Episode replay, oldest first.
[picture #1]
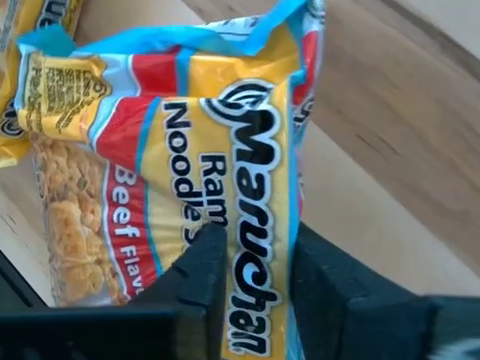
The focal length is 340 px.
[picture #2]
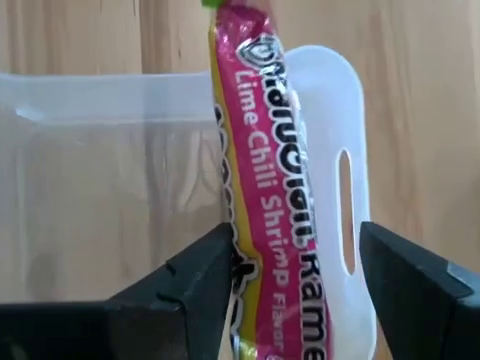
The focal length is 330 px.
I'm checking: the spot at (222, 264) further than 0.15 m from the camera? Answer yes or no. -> No.
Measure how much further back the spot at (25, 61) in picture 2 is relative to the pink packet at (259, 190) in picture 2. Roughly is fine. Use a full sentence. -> The depth gap between the pink packet at (259, 190) in picture 2 and the farther spot at (25, 61) in picture 2 is 0.12 m.
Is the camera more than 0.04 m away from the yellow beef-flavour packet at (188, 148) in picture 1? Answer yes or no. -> Yes.
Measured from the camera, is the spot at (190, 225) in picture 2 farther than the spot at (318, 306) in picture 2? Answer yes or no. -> Yes.
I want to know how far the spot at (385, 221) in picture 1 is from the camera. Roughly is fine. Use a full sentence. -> Seen from the camera, the spot at (385, 221) in picture 1 lies at a depth of 0.12 m.
